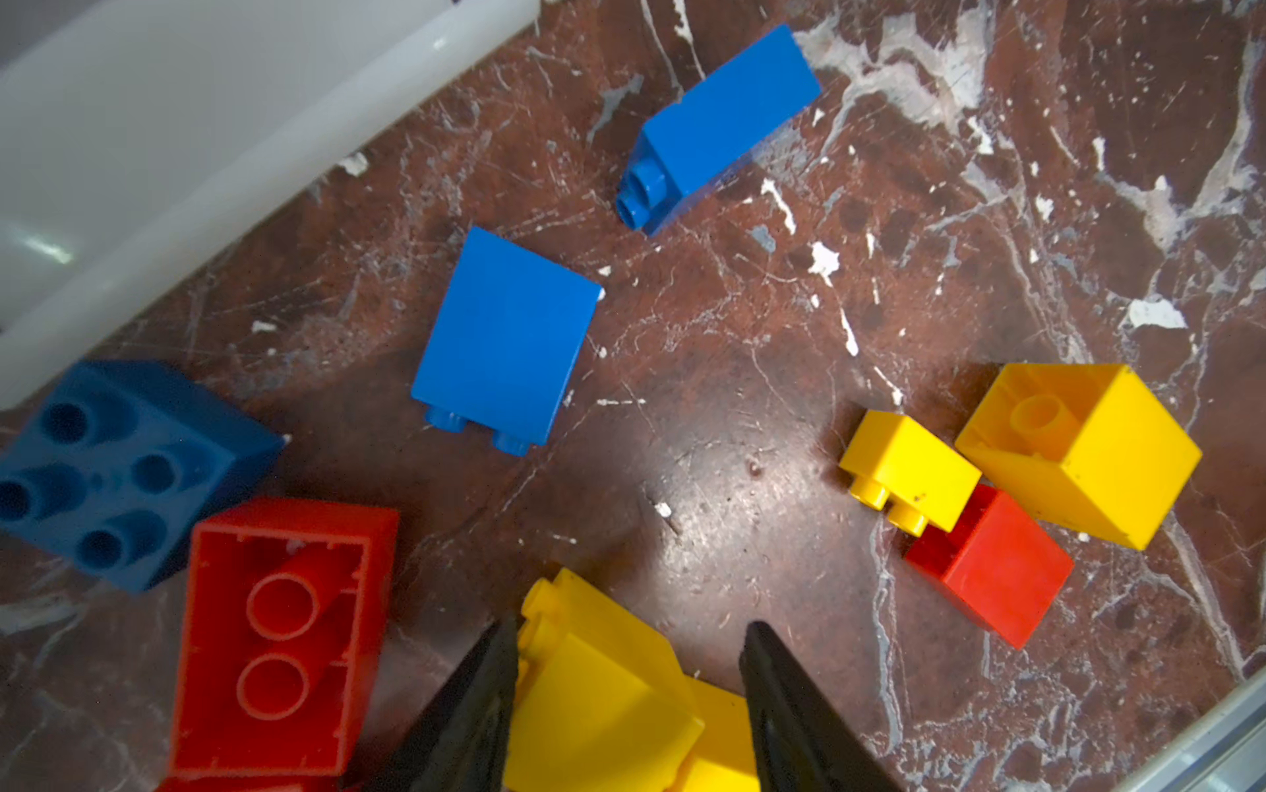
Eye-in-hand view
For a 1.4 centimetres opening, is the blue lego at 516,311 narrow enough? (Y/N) N
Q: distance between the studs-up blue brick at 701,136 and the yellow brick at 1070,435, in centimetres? They're about 12.2 centimetres apart.
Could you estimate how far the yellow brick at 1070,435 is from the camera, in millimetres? It's roughly 119 millimetres from the lens.
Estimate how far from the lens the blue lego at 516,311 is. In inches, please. Roughly 4.0 inches from the viewpoint.
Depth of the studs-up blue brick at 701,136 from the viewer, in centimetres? The depth is 9.1 centimetres.
